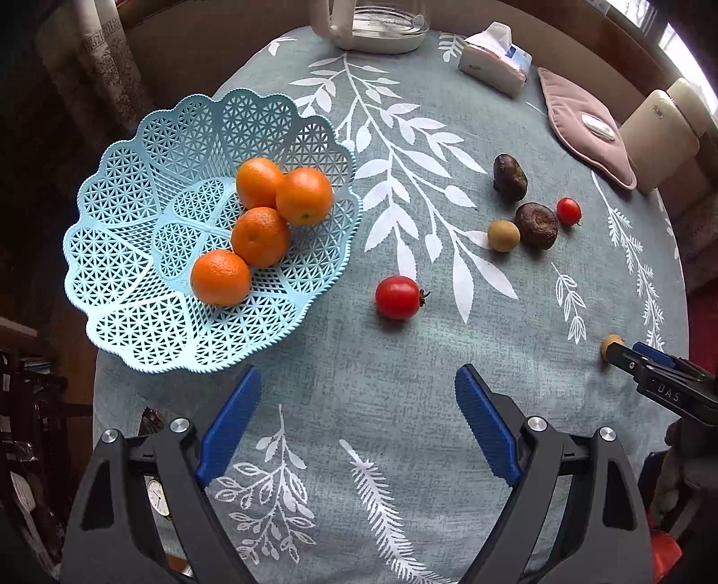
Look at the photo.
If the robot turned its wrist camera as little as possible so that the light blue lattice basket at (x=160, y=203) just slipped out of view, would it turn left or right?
Right.
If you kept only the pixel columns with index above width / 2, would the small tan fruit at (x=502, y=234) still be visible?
Yes.
